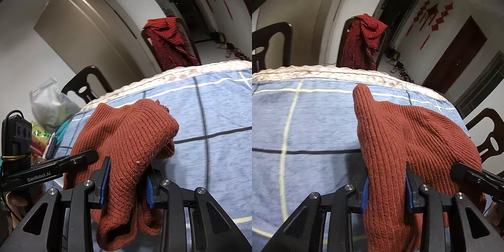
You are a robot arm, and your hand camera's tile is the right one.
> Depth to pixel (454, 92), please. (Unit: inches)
94.2 inches.
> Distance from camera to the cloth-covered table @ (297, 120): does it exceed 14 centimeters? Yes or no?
Yes.
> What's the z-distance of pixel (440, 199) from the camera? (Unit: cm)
5.9 centimeters.
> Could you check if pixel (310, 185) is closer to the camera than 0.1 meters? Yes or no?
No.
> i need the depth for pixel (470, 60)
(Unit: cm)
178.6 centimeters.
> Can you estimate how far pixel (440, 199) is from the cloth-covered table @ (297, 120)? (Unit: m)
0.263 meters.
